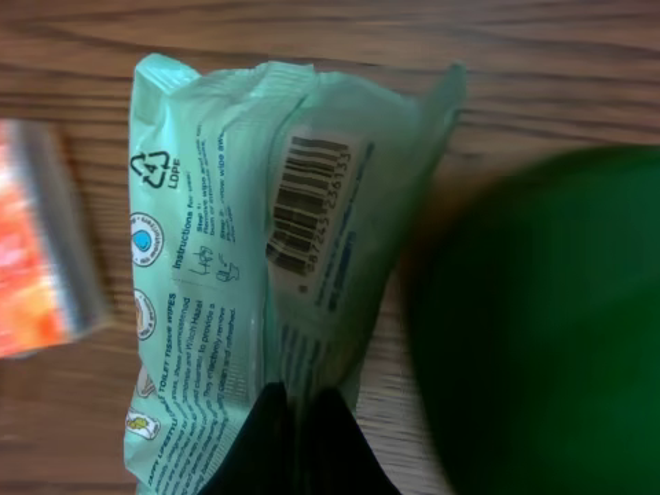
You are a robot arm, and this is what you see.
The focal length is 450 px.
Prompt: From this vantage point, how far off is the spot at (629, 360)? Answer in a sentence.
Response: Measured from the camera, the spot at (629, 360) is 142 millimeters away.

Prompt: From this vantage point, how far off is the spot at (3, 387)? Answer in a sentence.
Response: Measured from the camera, the spot at (3, 387) is 174 millimeters away.

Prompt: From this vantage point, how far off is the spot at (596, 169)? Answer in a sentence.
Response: Measured from the camera, the spot at (596, 169) is 136 millimeters away.

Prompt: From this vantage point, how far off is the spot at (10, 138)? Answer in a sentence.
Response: Measured from the camera, the spot at (10, 138) is 131 millimeters away.

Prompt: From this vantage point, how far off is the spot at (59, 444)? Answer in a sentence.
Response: Measured from the camera, the spot at (59, 444) is 176 millimeters away.

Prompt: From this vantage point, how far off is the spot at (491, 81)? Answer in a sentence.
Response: Measured from the camera, the spot at (491, 81) is 135 millimeters away.

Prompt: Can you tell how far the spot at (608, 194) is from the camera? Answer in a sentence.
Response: The camera sees the spot at (608, 194) at a depth of 135 millimeters.

